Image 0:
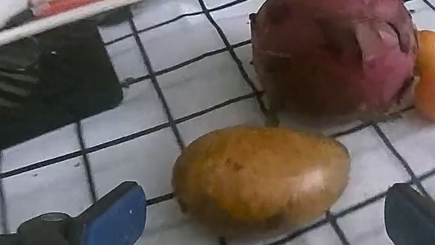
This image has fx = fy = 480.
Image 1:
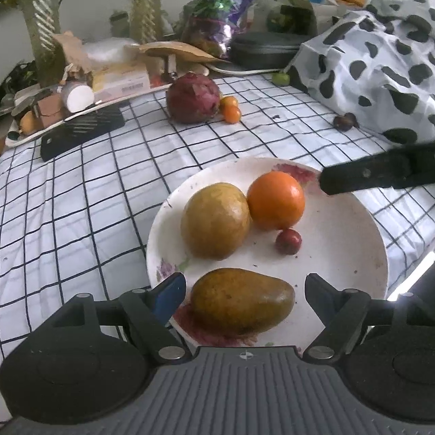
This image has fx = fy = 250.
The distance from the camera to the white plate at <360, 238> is 0.223m.
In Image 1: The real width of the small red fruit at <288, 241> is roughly 0.023m.
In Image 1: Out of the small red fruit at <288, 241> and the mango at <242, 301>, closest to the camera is the mango.
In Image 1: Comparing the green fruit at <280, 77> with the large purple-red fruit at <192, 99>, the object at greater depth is the green fruit.
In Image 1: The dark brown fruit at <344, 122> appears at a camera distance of 0.365m.
